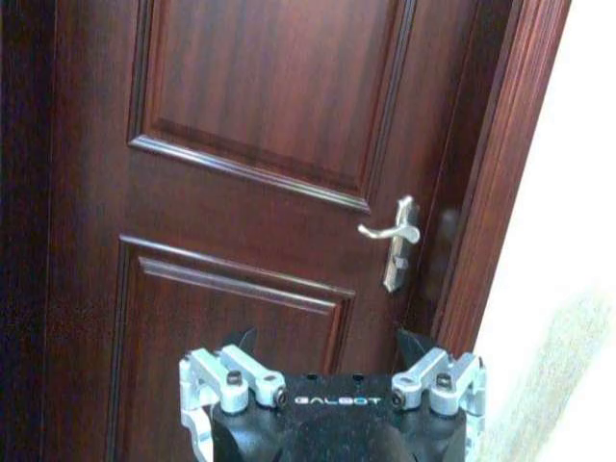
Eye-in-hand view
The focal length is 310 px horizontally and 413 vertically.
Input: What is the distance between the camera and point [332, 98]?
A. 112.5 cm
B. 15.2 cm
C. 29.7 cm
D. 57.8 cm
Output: D. 57.8 cm
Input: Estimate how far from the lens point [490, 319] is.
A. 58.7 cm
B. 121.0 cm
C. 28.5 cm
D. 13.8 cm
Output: A. 58.7 cm
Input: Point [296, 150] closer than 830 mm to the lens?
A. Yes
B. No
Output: A. Yes
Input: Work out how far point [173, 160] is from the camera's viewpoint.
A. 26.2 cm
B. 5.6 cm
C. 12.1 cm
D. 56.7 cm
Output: D. 56.7 cm
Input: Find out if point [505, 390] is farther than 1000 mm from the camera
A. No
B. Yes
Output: A. No
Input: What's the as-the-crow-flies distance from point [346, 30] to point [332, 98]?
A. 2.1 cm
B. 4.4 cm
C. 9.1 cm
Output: C. 9.1 cm
